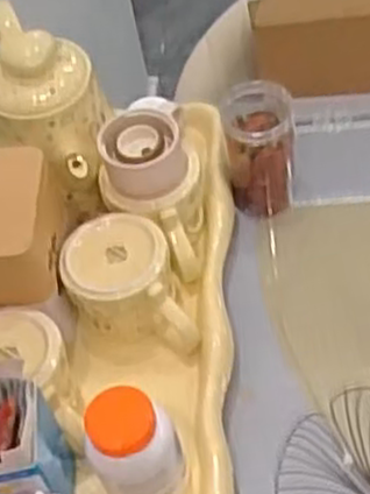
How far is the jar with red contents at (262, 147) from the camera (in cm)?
83.2
